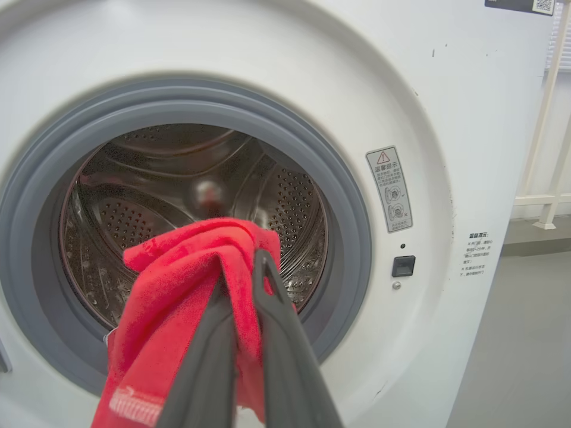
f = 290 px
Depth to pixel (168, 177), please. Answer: It's roughly 55.7 cm from the lens.
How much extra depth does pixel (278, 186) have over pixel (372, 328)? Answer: About 28.7 cm further away.
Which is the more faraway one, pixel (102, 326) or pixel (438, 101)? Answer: Farther: pixel (102, 326)
